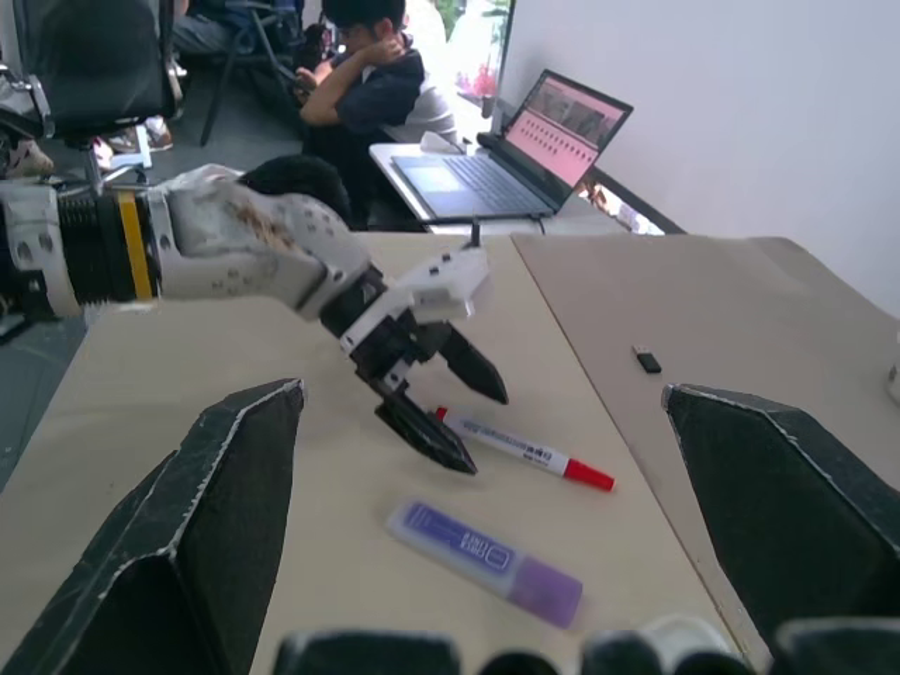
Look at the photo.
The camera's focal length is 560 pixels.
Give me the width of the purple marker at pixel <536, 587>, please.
Width-wise, the purple marker at pixel <536, 587> comes in at 2.4 centimeters.

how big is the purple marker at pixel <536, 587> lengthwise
In real life, the purple marker at pixel <536, 587> is about 10.9 centimeters long.

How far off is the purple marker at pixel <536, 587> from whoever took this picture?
From the lens, the purple marker at pixel <536, 587> is about 29.6 centimeters away.

